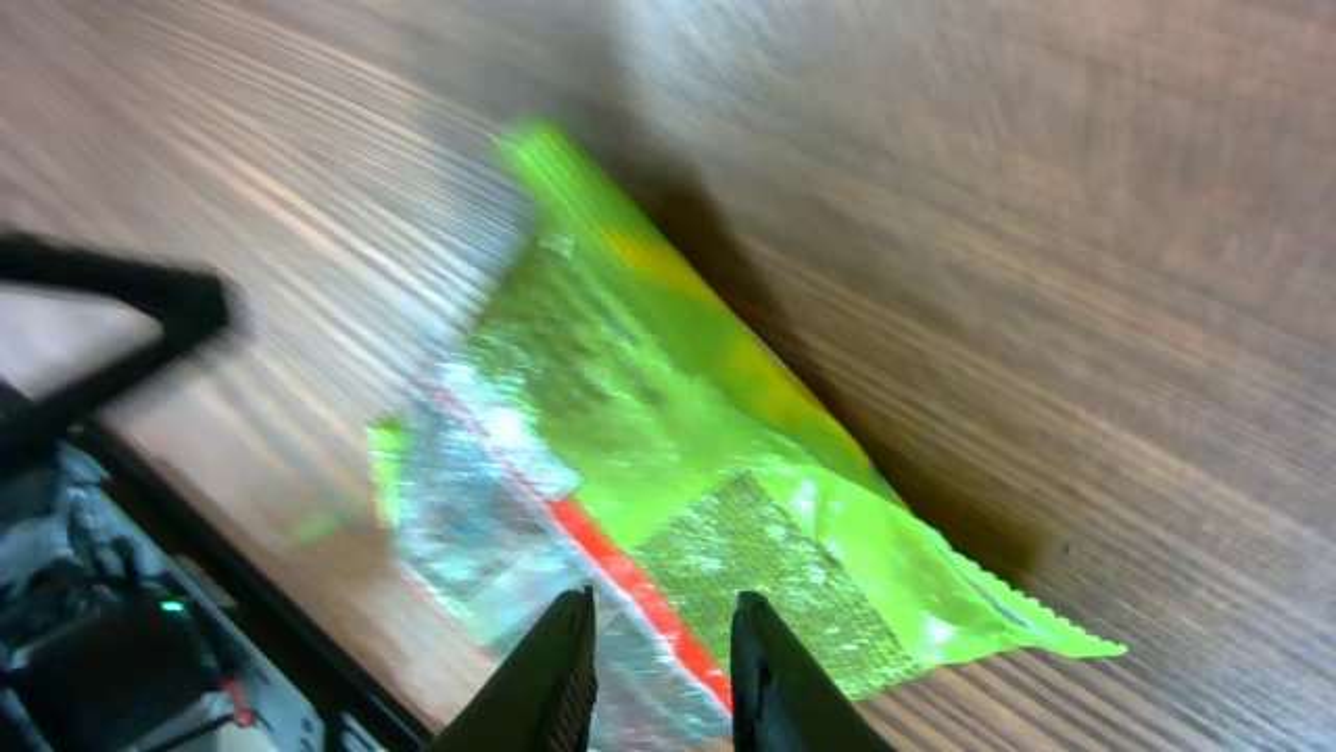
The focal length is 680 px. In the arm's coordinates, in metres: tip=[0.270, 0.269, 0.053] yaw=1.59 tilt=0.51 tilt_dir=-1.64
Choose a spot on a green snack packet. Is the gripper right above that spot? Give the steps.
Green snack packet: at (721, 498)
Going straight down, the gripper lands at: (779, 473)
Gap right in the image ≈ -0.011 m
Gap up in the image ≈ -0.009 m
Image right, in the arm's axes = (cos(yaw), sin(yaw)) = (cos(1.59), sin(1.59)) = (-0.019, 1.000)
Image up, in the arm's axes = (-sin(yaw), cos(yaw)) = (-1.000, -0.019)
Move = gap right · image right + gap up · image up = -0.011 · (-0.019, 1.000) + (-0.009) · (-1.000, -0.019) = (0.009, -0.011) m
Target = tip + move = (0.270, 0.269) + (0.009, -0.011) = (0.279, 0.258) m
Distance to move = √(0.009² + (-0.011)²) = 0.014 m
Lined up (within 0.02 m)? 0.014 < 0.02, so yes
